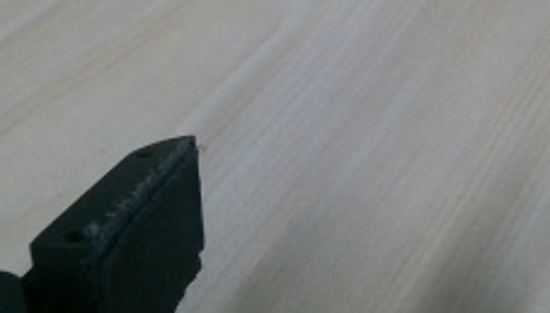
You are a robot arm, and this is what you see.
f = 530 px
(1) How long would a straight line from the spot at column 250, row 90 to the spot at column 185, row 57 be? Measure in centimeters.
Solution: 2.3 centimeters.
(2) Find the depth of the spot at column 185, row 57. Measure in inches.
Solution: 6.1 inches.
